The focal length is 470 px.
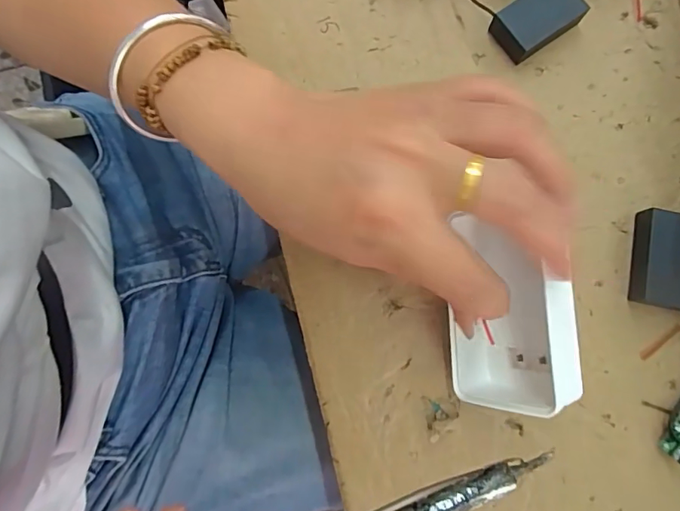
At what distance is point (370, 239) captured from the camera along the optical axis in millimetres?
157

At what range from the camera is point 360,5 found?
0.861 ft

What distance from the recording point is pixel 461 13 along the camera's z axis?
0.257m

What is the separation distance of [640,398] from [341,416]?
14.9 cm

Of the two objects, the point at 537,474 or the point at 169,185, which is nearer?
the point at 537,474

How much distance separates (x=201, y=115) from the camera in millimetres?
184

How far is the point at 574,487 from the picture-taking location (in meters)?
0.232

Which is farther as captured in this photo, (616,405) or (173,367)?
(173,367)

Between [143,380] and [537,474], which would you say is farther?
[143,380]

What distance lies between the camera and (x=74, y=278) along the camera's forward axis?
1.009 feet

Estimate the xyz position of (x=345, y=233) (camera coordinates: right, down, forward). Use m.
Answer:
(0.003, -0.008, 0.162)

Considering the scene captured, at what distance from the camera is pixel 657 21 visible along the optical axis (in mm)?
248

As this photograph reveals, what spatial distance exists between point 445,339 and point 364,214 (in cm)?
11.5

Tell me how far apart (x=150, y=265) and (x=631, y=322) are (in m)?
0.306

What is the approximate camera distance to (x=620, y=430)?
232 mm

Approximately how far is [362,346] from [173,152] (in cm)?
25.7

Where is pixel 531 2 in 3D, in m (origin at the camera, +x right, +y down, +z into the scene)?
(0.108, -0.142, 0.239)

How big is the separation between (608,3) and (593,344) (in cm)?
20.0

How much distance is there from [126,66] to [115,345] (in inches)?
7.51

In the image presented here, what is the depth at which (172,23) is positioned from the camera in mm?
204

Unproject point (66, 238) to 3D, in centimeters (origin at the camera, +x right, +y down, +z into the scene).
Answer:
(-16.7, -1.3, 30.7)

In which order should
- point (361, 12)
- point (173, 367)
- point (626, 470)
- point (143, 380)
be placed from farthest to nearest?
point (173, 367)
point (143, 380)
point (361, 12)
point (626, 470)

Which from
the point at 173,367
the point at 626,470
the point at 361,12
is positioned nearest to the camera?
the point at 626,470
